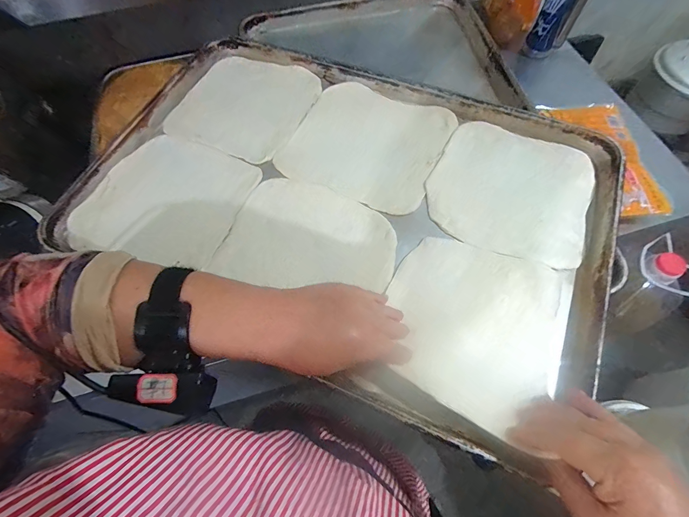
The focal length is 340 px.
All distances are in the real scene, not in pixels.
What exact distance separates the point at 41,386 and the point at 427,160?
431 mm

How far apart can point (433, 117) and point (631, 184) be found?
45.2cm

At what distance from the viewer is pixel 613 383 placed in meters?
1.26

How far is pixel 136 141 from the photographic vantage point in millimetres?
461

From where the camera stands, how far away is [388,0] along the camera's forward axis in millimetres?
620

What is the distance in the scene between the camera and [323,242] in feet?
1.27

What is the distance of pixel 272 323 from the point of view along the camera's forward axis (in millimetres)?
248

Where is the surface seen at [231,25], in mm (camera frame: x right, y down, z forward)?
(-234, -482, 693)

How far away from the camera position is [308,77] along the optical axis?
0.51 meters

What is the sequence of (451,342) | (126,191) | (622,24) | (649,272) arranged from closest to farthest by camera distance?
(451,342) → (126,191) → (649,272) → (622,24)

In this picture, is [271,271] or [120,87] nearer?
[271,271]

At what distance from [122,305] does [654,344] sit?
1.64m

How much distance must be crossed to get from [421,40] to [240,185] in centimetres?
43.9

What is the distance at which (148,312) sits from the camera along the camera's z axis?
0.24 meters

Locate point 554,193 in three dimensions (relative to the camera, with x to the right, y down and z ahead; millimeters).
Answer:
(256, -78, 407)

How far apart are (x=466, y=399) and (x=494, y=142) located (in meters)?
0.32

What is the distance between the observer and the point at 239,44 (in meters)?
0.53

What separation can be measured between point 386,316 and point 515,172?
26.2 centimetres

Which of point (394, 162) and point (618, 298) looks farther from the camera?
point (618, 298)

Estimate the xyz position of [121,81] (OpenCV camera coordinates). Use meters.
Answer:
(-0.403, -0.320, 0.607)

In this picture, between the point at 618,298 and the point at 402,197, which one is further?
the point at 618,298

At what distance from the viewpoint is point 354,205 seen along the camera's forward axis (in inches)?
15.94

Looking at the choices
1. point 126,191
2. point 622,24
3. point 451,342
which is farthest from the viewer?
point 622,24
